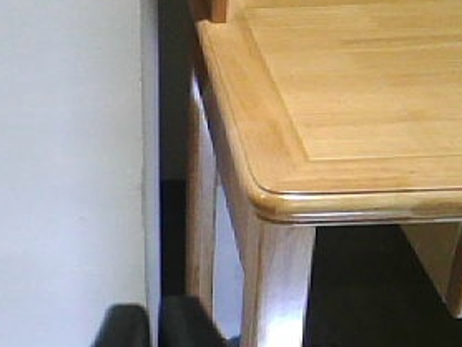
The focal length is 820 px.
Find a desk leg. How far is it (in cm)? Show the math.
Pixel: (276, 261)
Edge pixels: (245, 316), (302, 323)
Size in pixels = √((302 − 245)² + (323 − 316)²) = 57 px
Physical size ≈ 4.1 cm
Depth = focal length × physical size / size in pixels = 820 × 4.1 / 57 = 59.0 cm
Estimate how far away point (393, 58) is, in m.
0.685
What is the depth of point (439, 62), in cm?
68.0
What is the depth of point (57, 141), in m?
0.813
